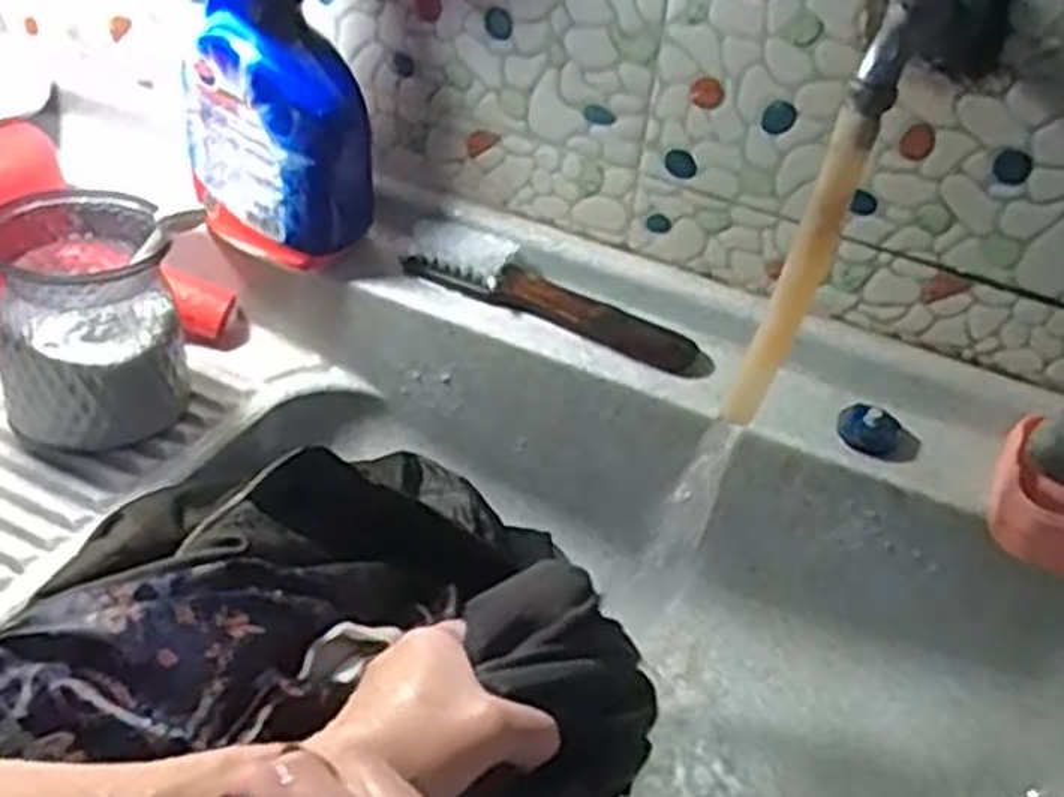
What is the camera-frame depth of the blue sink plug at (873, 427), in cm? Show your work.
Edges: (837, 418), (899, 441)
Real span parallel to the image plane ≈ 3.8 cm
Span in pixels = √((899 − 837)² + (441 − 418)²) = 66 px
Focal length ≈ 1040 px
Distance from the camera = focal length × real span / span in pixels = 1040 × 3.8 / 66 = 59.9 cm
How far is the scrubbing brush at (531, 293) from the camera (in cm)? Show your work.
Edges: (407, 247), (713, 365)
Real span parallel to the image plane ≈ 20.7 cm
Span in pixels = √((713 − 407)² + (365 − 247)²) = 328 px
Distance from the camera = focal length × real span / span in pixels = 1040 × 20.7 / 328 = 65.6 cm
